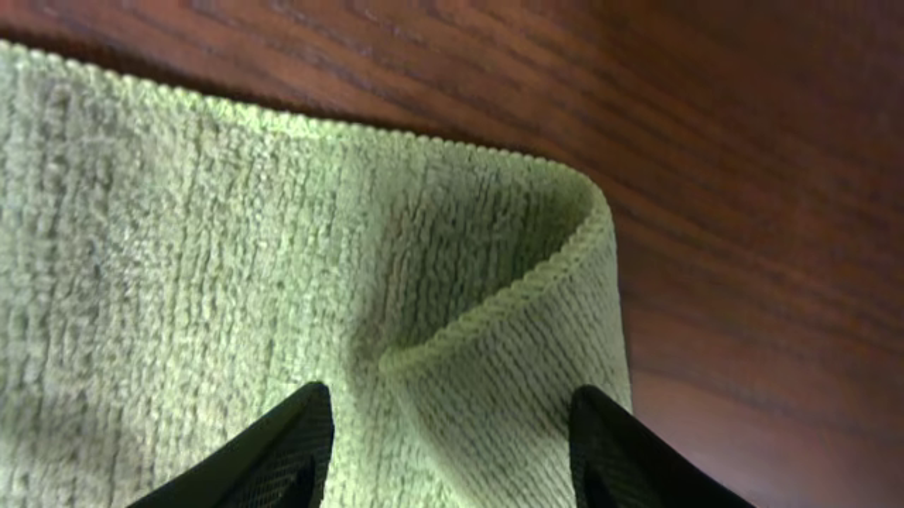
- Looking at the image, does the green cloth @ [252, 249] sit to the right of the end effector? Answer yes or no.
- No
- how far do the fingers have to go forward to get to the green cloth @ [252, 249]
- The green cloth @ [252, 249] is 2.2 centimetres ahead.
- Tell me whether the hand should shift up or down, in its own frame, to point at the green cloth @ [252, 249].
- It's up.
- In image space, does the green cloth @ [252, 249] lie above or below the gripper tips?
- In the photo, the green cloth @ [252, 249] is above the gripper tips.
